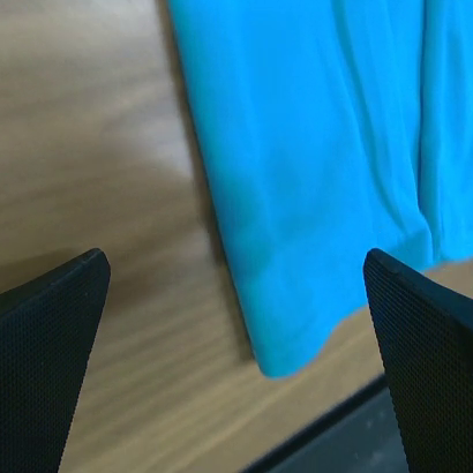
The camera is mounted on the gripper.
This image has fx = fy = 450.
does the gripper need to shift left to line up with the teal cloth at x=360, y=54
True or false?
false
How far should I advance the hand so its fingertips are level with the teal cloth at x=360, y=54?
~3.9 in
